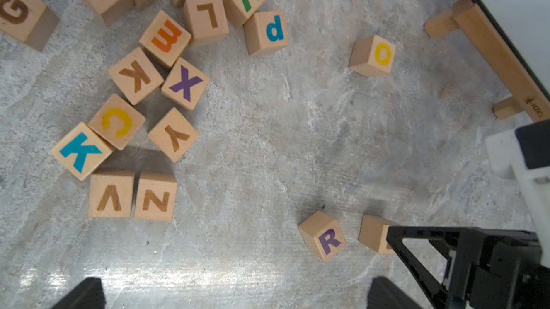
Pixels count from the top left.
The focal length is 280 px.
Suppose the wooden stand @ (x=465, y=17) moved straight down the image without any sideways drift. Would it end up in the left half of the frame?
no
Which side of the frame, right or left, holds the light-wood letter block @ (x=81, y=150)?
left
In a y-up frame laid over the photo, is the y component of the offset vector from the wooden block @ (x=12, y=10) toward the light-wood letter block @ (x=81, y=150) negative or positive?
negative
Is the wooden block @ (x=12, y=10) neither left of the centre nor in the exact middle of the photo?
no
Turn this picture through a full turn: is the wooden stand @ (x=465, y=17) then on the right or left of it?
right
